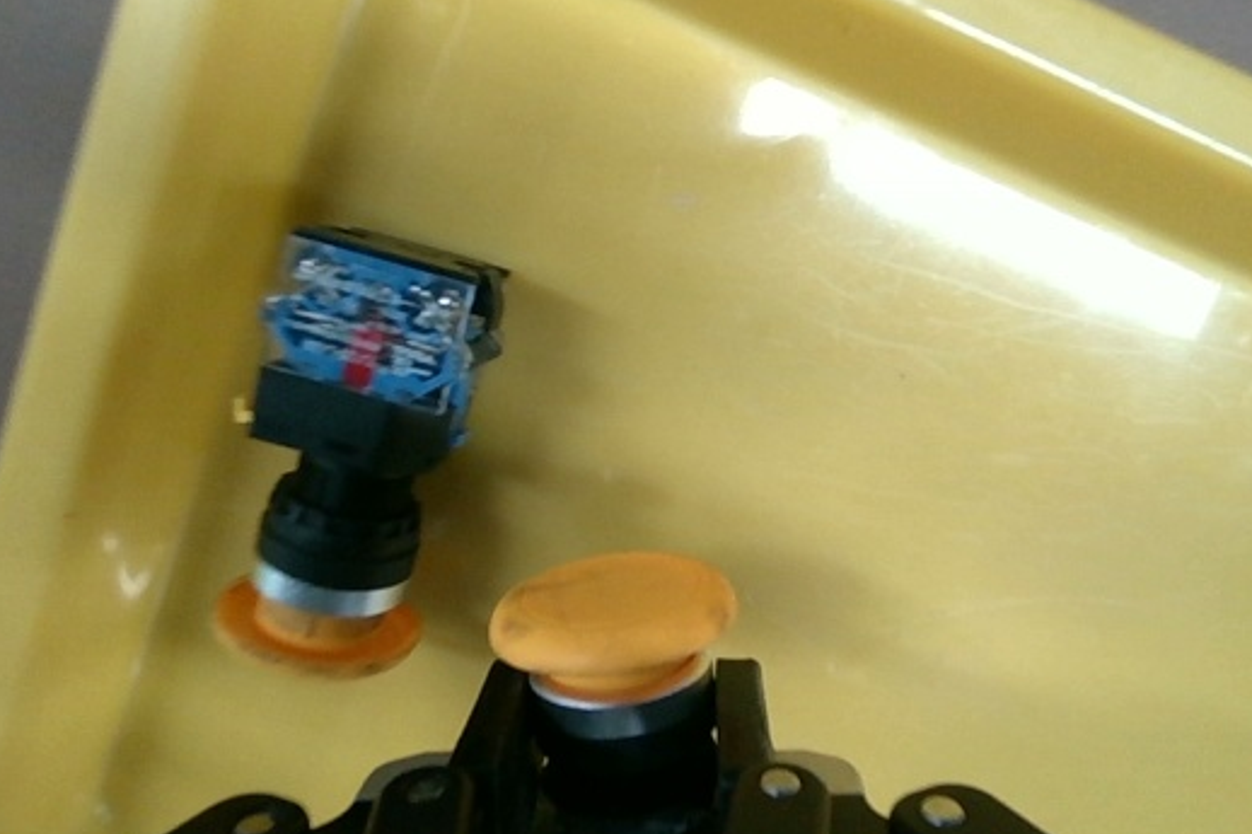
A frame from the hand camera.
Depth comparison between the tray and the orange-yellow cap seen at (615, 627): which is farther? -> The tray.
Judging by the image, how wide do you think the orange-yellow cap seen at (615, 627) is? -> 35 mm.
